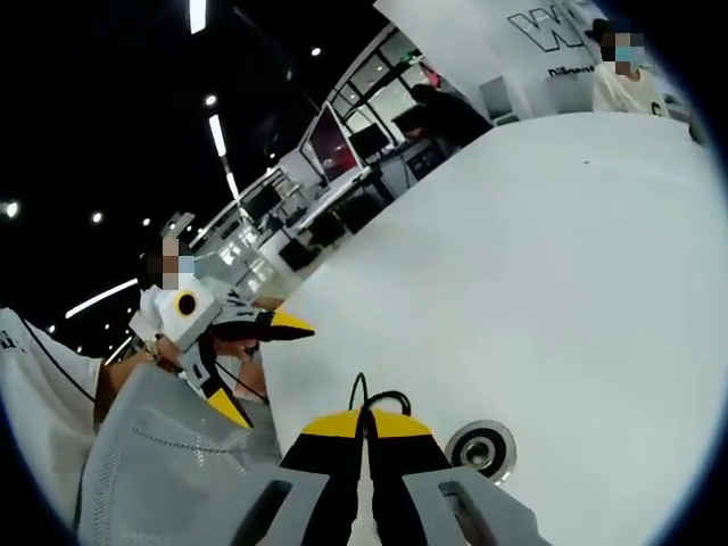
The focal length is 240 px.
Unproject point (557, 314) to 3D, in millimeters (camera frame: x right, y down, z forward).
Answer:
(140, 18, 135)

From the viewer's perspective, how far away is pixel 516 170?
32.8 centimetres

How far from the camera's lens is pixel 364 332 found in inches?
10.55

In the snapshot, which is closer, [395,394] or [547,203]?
[395,394]

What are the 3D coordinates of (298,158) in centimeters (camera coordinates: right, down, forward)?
(-128.8, -246.5, 392.4)

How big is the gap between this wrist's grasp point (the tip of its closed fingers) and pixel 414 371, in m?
0.07

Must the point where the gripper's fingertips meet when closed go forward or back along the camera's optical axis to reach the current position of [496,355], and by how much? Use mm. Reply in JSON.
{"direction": "forward", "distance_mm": 25}

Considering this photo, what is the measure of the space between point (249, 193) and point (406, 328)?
15.283 ft

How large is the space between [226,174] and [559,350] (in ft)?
14.51

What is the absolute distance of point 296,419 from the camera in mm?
223

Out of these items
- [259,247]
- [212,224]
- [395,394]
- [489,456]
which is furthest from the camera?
[212,224]

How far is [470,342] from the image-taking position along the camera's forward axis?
0.17 metres

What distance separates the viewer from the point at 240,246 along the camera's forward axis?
151.47 inches

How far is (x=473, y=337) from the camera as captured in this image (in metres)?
0.17

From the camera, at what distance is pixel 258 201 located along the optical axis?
2.75 metres

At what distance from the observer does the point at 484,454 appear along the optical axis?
9.2cm

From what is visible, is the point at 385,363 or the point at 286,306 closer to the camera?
the point at 385,363

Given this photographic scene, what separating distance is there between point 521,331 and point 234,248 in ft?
14.75

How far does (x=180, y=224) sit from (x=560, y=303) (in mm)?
4231

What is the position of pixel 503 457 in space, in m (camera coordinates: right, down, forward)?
(0.069, 0.085, 0.085)

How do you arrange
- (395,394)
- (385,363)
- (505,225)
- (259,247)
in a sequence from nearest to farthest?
(395,394) → (385,363) → (505,225) → (259,247)

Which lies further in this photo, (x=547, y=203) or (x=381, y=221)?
(x=381, y=221)

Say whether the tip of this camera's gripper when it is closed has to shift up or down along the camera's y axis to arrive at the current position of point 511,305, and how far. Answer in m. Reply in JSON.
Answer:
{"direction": "up", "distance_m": 0.049}

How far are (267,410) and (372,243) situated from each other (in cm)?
34.3

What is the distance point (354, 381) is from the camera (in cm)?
22.0

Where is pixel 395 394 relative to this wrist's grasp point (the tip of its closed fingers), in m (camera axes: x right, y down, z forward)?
(0.019, 0.022, 0.055)

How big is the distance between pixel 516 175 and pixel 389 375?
37.1 centimetres
